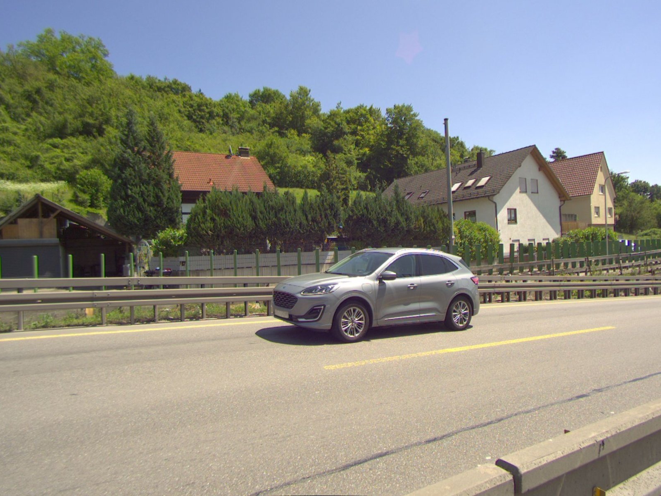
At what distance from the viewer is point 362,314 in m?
7.27

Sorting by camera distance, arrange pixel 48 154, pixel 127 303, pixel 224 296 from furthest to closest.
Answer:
pixel 48 154 > pixel 224 296 > pixel 127 303

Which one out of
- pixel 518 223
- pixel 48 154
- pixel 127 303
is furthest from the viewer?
pixel 48 154

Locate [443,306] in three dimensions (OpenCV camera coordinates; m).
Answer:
(2.27, 1.12, 8.20)

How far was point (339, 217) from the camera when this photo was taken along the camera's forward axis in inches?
876

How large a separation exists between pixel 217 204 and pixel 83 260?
13.5 metres

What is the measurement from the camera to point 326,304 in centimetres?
768

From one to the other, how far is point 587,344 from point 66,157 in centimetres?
4984

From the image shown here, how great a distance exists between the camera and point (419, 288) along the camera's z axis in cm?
781

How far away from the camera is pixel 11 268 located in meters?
19.8

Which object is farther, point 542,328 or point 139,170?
point 139,170

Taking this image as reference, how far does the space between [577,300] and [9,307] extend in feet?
52.9

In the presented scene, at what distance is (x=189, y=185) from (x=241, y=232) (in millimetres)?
12822

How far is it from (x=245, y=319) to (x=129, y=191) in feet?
49.9

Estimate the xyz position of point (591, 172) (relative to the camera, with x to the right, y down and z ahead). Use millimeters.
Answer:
(31776, -8844, 50099)

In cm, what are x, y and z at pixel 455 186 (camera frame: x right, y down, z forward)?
(1194, -563, 3908)

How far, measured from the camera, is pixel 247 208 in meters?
19.2

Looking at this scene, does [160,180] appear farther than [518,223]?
No

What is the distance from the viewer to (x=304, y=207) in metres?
20.9

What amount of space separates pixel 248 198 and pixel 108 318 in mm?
11926

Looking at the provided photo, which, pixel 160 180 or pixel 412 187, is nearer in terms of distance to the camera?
pixel 160 180

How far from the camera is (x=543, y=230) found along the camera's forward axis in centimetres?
4017

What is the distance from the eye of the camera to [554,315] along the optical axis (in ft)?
34.2
